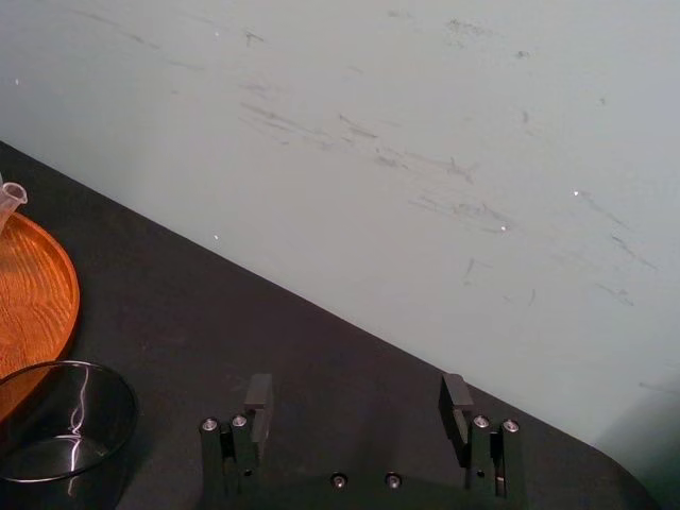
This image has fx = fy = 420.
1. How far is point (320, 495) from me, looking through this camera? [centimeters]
11.8cm
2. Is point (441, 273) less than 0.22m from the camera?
no
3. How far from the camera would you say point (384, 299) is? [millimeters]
436mm
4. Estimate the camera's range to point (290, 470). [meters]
0.273m
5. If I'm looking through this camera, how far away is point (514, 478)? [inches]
5.4in
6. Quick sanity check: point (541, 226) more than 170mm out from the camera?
yes
